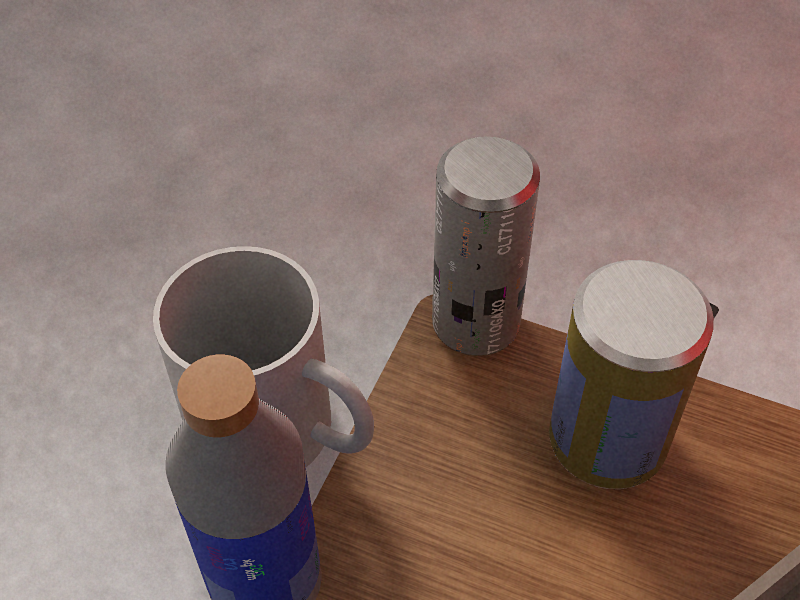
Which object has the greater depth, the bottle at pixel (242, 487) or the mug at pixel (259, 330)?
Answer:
mug
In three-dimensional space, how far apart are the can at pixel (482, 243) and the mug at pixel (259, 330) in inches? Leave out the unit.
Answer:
5.5
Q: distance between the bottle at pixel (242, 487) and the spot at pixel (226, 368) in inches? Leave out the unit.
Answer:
2.0
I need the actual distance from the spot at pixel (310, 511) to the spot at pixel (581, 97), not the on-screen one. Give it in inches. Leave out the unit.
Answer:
16.2
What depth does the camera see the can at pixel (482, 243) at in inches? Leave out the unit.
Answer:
22.2
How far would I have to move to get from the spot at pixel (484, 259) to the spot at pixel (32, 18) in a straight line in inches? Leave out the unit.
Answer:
18.4
